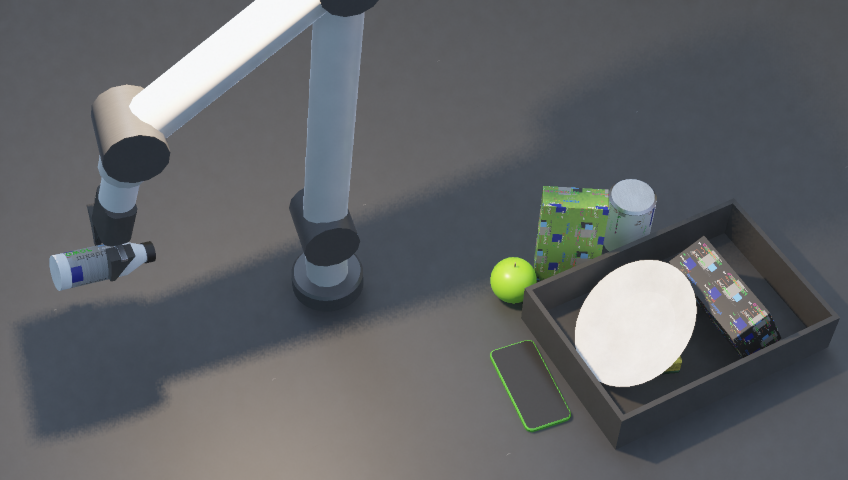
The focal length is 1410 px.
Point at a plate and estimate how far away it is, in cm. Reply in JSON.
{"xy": [636, 322], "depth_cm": 207.5}
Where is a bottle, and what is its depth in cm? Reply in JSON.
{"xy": [93, 264], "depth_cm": 194.1}
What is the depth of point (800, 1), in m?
2.605
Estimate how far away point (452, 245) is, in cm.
222.4
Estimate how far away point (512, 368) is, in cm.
206.7
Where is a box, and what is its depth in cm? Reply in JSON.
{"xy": [726, 299], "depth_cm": 202.9}
